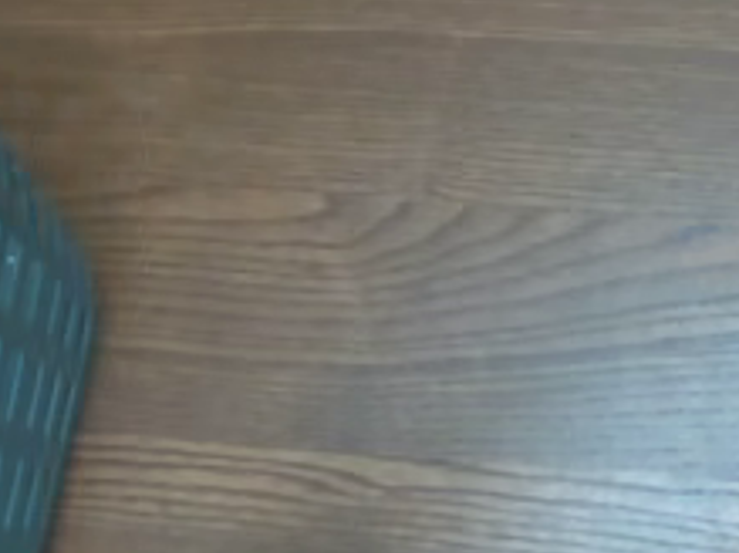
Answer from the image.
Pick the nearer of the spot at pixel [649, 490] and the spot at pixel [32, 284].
spot at pixel [32, 284]
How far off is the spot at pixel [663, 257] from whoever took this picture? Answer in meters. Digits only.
0.508
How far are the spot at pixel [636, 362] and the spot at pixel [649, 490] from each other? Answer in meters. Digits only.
0.058
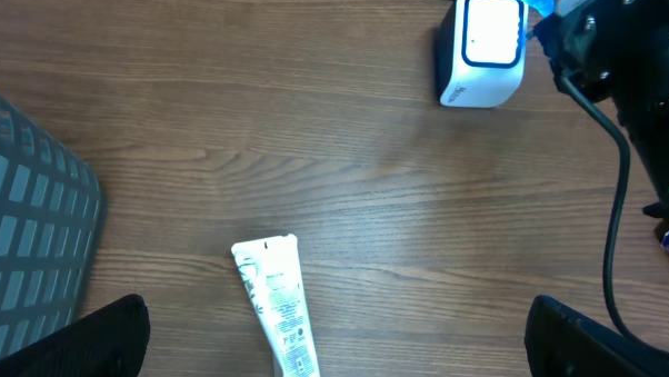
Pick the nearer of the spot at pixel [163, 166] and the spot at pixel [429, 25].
spot at pixel [163, 166]
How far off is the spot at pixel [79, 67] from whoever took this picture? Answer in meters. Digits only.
0.439
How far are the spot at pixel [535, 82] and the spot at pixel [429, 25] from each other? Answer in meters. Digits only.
0.168
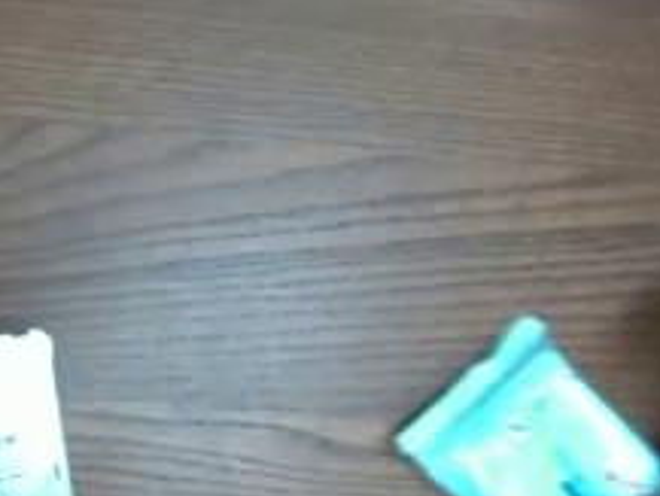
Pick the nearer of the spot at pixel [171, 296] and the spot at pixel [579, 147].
spot at pixel [171, 296]
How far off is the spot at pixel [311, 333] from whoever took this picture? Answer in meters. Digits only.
0.440
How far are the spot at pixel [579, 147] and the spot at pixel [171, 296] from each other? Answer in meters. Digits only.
0.207
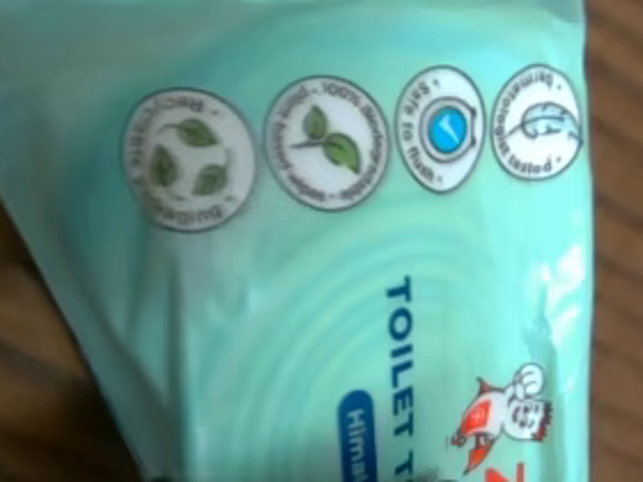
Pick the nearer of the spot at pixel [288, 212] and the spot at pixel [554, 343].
spot at pixel [288, 212]
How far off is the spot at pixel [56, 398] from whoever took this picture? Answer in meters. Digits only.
0.099
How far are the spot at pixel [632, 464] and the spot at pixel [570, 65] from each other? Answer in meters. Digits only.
0.086
